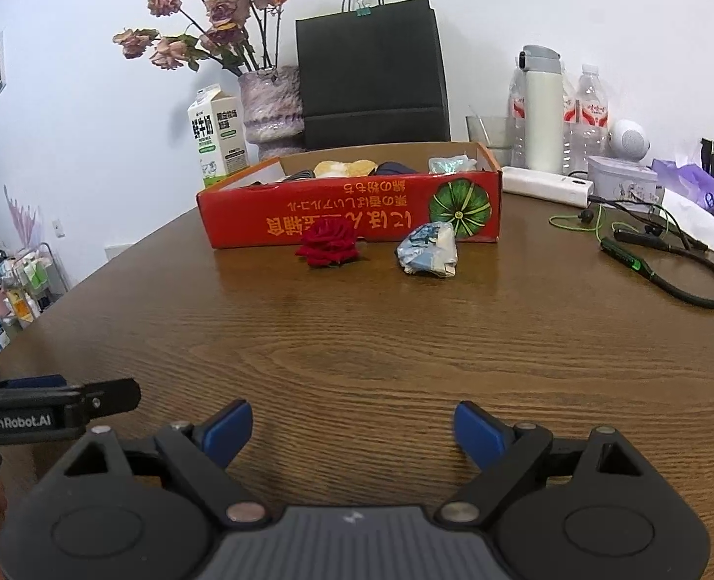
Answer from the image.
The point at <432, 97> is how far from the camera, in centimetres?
About 52.2cm.

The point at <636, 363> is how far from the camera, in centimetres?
About 17.2cm.

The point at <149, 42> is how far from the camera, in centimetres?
About 52.5cm.

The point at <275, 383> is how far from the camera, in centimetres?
About 20.3cm.

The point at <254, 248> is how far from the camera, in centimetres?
About 39.6cm.

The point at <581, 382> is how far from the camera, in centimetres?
About 17.0cm.

